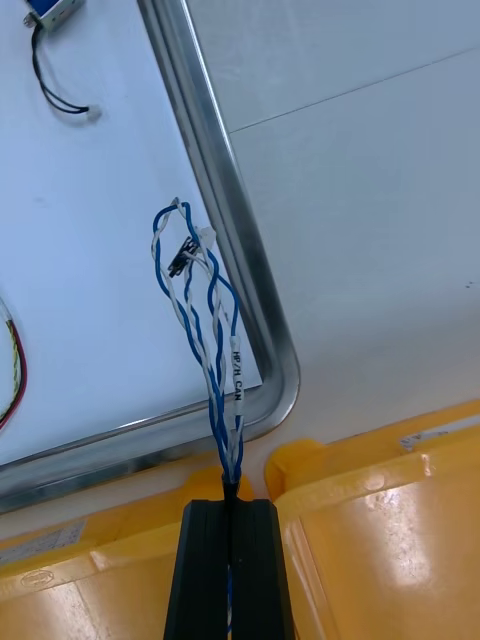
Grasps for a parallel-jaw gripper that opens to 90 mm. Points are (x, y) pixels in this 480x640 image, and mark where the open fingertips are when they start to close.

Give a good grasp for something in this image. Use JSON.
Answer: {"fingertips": [[172, 258], [273, 227]]}

